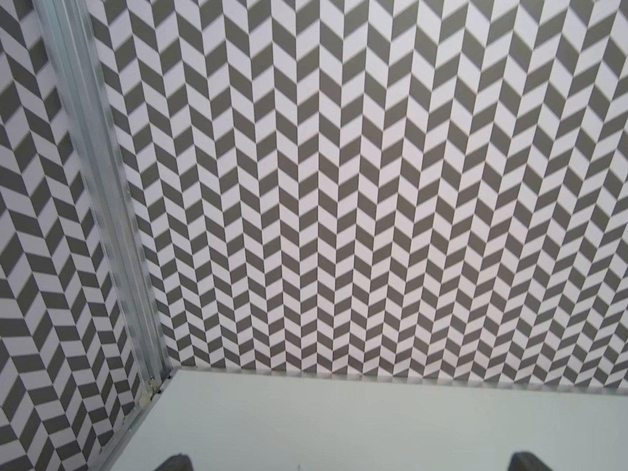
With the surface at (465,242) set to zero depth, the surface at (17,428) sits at -11.4 centimeters.
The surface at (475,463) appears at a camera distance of 35.3 centimeters.
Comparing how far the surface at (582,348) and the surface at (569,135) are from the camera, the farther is the surface at (582,348).
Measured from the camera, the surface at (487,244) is 43.7 centimeters away.
